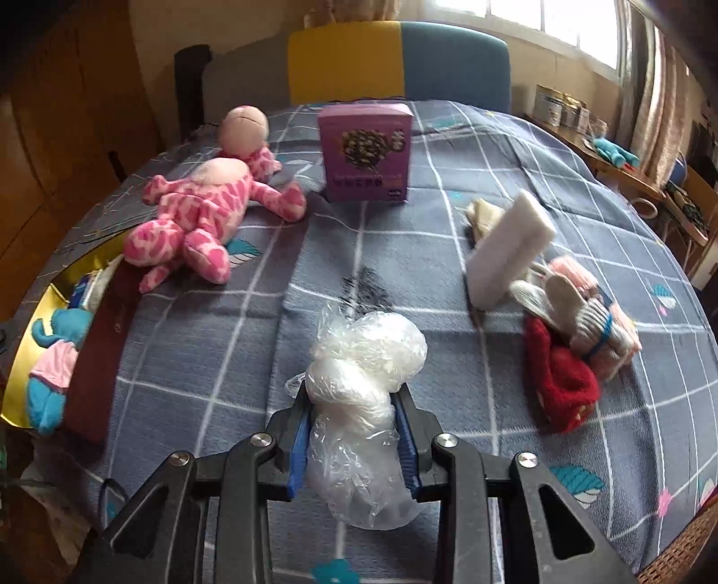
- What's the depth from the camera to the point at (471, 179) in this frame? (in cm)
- ~36.1 centimeters
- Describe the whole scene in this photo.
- A black gripper holds a crumpled clear plastic bag above a bed covered with a blue-grey checked sheet. Around it on the bed are a pink spotted plush toy, a purple box, a white block-like object, a pile of small fabric items and a gold-lined box with a blue soft toy in it. A yellow and blue headboard, a bright window and a cluttered wooden table are in the background.
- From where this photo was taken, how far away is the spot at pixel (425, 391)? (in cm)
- ~17.7 centimeters
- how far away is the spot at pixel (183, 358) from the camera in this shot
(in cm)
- ~19.8 centimeters
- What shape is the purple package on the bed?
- A rectangular box
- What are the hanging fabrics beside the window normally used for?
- Covering the window and blocking light
